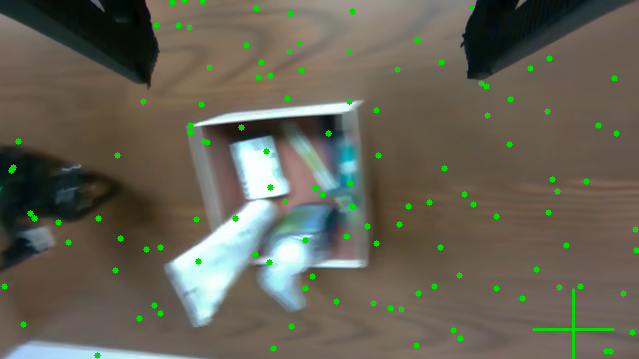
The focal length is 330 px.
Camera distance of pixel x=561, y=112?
~370 millimeters

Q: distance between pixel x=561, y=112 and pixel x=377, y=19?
~238 millimeters

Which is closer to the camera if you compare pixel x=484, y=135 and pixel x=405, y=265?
pixel x=484, y=135

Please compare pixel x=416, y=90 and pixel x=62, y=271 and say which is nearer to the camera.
pixel x=416, y=90

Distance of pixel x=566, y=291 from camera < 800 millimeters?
yes

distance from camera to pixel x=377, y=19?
~379 millimeters

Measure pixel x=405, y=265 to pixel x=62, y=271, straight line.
~692 millimeters

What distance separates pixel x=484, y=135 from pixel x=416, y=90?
~100 millimeters

